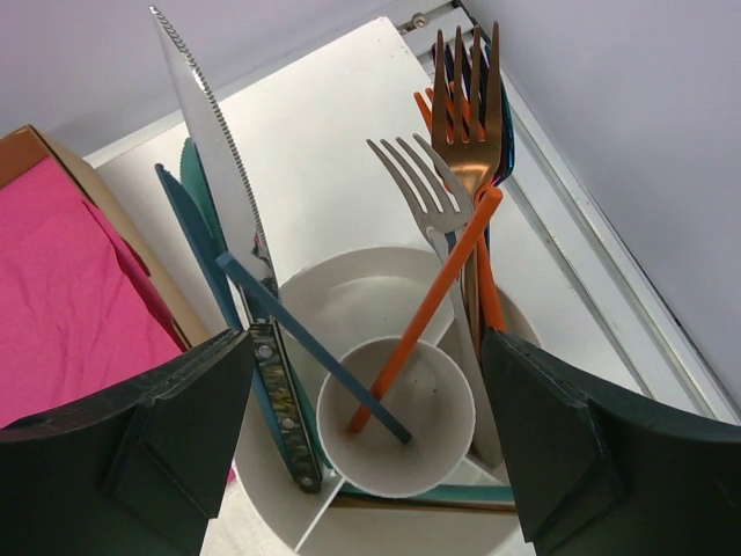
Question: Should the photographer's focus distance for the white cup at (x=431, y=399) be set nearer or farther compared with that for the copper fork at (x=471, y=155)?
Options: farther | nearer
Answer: farther

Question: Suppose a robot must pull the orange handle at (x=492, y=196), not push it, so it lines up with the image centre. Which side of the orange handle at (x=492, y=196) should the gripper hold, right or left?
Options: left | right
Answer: left

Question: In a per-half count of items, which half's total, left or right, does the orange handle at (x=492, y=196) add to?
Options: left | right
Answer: right

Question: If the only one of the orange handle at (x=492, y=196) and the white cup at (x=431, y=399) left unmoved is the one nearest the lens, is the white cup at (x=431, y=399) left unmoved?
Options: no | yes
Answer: no

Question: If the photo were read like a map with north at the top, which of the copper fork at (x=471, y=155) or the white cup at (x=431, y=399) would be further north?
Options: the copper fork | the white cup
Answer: the copper fork

